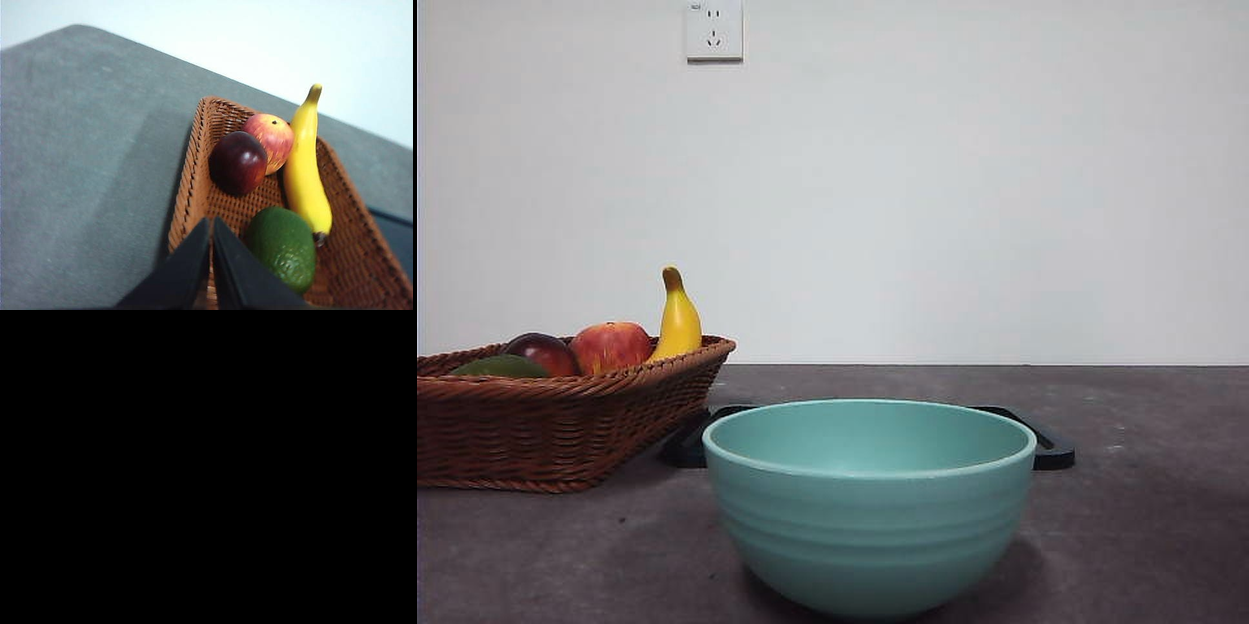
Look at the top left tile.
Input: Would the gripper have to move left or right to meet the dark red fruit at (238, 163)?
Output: Right
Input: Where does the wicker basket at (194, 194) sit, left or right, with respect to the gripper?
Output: Left
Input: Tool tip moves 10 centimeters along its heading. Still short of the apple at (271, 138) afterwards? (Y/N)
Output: Y
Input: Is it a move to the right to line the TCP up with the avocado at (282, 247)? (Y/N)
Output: Y
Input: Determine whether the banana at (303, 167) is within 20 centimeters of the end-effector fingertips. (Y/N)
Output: N
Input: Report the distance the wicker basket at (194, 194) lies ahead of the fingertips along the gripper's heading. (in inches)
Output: 3.6 inches
